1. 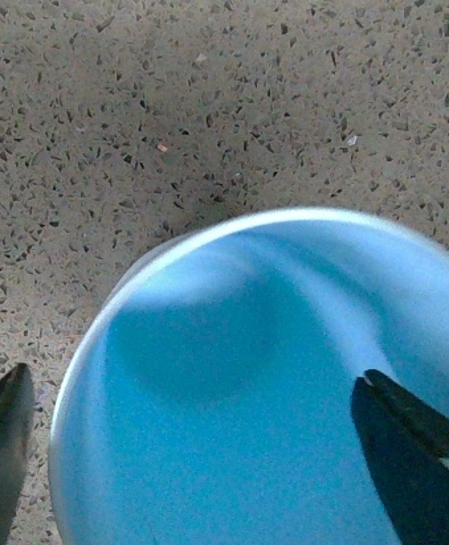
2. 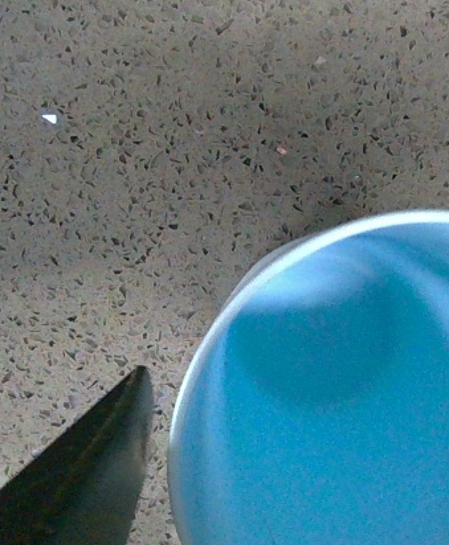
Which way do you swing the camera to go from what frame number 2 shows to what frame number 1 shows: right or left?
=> right
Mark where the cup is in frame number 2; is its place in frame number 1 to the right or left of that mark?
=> left
